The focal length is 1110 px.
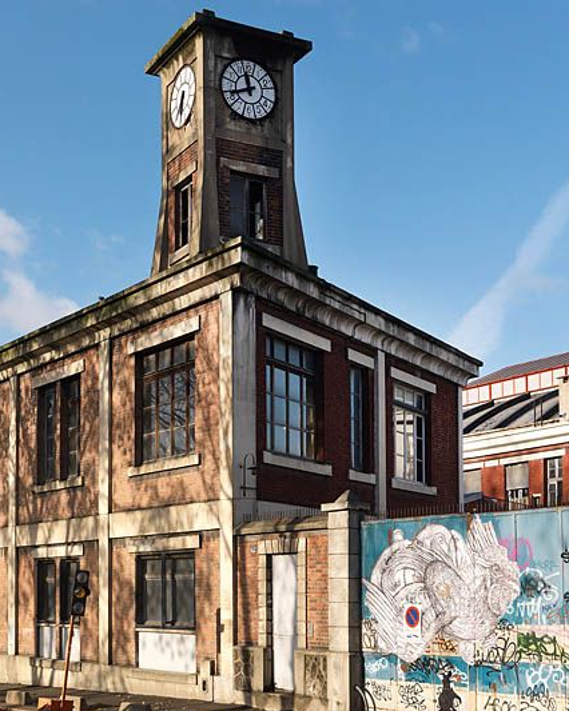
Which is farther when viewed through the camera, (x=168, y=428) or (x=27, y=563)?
(x=27, y=563)

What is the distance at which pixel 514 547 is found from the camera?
52.2ft

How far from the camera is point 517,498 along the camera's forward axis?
1848 inches

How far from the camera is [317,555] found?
61.9ft

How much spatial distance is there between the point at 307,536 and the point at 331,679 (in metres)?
2.43

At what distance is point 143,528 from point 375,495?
565 centimetres

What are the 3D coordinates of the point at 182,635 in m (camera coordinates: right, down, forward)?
(-2.01, 5.53, 21.78)

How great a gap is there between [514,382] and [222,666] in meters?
45.6

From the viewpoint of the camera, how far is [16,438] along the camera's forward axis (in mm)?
29136

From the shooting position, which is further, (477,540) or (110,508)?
(110,508)

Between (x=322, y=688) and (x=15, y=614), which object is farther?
(x=15, y=614)

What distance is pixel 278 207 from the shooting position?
26194 mm

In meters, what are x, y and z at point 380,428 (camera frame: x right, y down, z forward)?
(2.23, 1.72, 25.88)

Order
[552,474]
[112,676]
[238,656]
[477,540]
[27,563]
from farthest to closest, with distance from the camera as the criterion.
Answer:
[552,474] → [27,563] → [112,676] → [238,656] → [477,540]

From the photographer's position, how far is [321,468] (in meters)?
23.4

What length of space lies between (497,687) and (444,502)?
13.1 metres

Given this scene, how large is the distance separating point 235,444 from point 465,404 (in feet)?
146

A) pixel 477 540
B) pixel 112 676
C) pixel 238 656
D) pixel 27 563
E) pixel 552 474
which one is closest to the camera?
pixel 477 540

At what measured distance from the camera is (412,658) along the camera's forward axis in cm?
1722

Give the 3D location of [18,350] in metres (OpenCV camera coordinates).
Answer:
(-6.98, -0.14, 28.91)

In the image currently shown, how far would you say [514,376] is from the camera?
6403 centimetres

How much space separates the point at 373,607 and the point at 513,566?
295cm

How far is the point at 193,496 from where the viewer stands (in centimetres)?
2205
